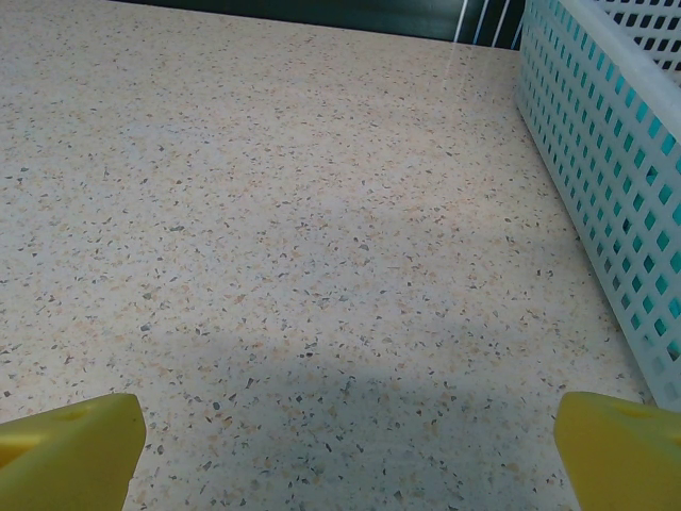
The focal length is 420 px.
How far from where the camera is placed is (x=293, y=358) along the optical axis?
0.594ft

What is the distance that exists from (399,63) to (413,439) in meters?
0.316

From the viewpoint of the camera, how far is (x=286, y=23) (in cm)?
39.9

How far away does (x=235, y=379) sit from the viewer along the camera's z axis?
17.3 centimetres

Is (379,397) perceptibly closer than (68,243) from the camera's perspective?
Yes

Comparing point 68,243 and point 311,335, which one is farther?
point 68,243

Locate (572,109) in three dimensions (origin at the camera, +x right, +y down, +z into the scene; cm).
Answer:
(12.5, -8.1, 22.3)

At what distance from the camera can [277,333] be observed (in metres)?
0.188

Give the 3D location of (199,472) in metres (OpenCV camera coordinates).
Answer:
(-0.052, 0.077, 0.150)

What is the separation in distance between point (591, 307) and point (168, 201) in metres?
0.233

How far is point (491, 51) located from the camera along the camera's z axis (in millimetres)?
390

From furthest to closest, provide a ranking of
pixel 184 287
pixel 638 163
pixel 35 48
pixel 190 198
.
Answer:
pixel 35 48 → pixel 190 198 → pixel 184 287 → pixel 638 163

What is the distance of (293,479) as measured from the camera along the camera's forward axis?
0.151 m

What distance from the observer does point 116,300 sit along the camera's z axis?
0.193m

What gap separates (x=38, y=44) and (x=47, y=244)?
0.777 ft

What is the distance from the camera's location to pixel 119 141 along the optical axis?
0.881 feet

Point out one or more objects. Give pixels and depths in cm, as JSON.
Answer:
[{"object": "basket wall", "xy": [607, 138], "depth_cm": 19.1}]

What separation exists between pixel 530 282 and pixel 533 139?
0.447ft
